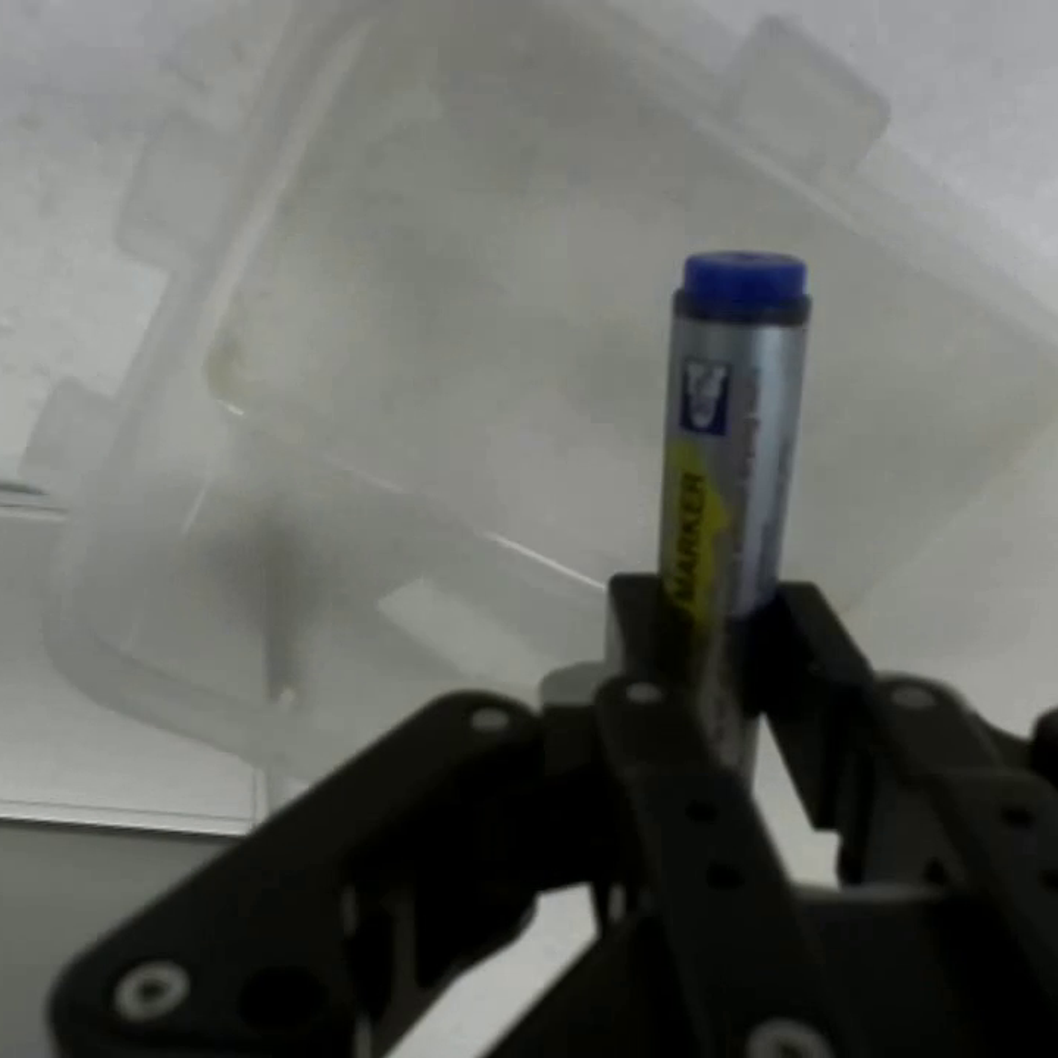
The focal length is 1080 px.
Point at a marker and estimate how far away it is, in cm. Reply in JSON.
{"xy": [738, 306], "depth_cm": 13.8}
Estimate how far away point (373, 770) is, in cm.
11.0
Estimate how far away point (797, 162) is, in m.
0.194
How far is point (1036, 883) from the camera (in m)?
0.089
